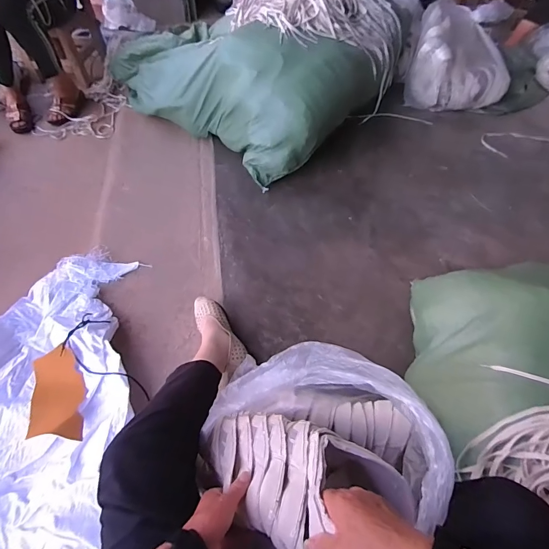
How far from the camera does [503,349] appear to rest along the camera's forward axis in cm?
67.5

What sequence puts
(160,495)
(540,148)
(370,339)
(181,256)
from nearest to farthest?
1. (160,495)
2. (370,339)
3. (181,256)
4. (540,148)

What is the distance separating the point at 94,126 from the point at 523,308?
5.678ft

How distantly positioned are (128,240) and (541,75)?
7.031 ft

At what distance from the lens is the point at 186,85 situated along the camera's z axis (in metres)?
1.30

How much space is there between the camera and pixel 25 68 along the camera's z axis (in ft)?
5.83

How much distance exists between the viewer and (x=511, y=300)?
28.08 inches

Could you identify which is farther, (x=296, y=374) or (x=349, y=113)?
(x=349, y=113)

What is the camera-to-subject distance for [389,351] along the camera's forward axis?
3.311 ft

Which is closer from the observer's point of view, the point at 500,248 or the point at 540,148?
the point at 500,248

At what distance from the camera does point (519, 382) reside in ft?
1.98

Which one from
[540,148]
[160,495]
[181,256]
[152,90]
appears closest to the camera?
[160,495]

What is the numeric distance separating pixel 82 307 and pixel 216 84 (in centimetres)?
84.8

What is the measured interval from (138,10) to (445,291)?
229.8cm

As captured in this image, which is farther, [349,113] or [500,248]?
[349,113]

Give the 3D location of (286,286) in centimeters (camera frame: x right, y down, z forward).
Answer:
(3.7, 3.7, 108.4)

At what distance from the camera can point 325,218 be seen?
1295 millimetres

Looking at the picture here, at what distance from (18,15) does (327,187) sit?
1381 millimetres

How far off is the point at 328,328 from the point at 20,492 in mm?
811

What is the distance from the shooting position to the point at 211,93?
128.1 cm

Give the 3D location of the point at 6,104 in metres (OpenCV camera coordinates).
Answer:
(-1.179, -0.748, 1.607)

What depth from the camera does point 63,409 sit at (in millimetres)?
847

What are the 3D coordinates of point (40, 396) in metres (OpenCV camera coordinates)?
(-0.542, 0.283, 0.847)
